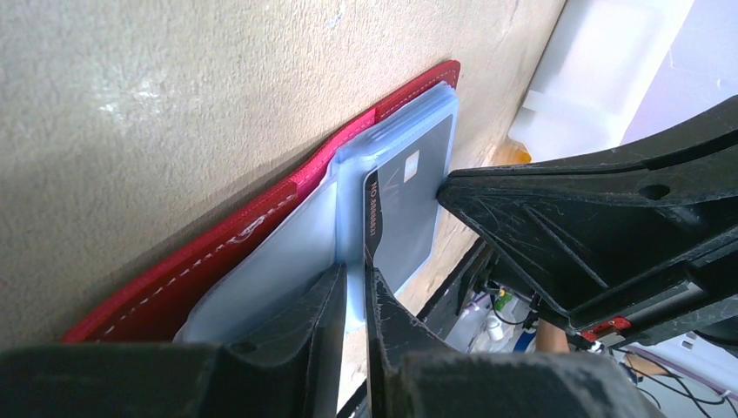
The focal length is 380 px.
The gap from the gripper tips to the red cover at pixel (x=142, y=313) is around 82 mm.
